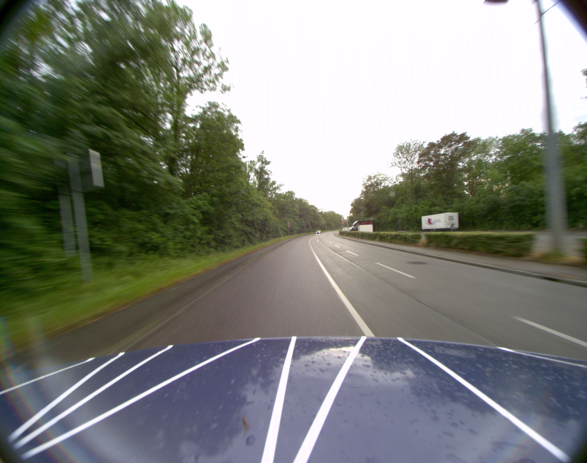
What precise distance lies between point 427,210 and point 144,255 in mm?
43380

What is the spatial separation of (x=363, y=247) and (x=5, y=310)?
17968mm

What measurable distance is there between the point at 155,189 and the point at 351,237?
99.5 feet

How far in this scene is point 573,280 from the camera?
543 cm

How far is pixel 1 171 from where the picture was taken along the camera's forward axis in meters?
4.35

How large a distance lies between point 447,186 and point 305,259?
37414 mm

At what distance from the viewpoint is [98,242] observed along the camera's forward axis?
7.44 m

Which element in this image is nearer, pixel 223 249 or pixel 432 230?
pixel 223 249

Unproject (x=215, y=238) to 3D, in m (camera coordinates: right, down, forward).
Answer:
(-5.82, 0.35, 15.11)

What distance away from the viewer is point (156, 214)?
10.1 metres

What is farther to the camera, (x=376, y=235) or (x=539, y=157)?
(x=539, y=157)

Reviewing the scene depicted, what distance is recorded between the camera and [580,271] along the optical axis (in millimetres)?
5950

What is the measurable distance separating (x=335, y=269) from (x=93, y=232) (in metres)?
9.89

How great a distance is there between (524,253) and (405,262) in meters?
3.96

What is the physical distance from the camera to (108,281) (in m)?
6.54

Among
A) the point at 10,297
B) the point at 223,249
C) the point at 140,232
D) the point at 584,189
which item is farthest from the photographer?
the point at 584,189

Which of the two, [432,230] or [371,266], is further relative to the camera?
[432,230]

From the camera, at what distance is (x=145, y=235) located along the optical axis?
9338 mm

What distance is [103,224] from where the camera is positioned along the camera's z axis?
7938mm

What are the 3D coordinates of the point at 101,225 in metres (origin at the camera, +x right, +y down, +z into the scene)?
(-7.27, -0.30, 7.74)

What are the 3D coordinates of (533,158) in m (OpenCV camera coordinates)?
(32.93, -10.39, 28.45)

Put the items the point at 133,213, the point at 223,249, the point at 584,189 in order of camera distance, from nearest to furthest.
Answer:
the point at 133,213 → the point at 223,249 → the point at 584,189

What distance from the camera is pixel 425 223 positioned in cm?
3742
